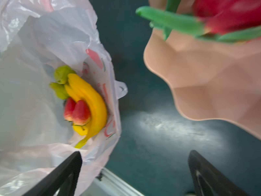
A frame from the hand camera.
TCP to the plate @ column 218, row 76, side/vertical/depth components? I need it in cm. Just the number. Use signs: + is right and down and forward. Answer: (13.5, -3.8, 10.9)
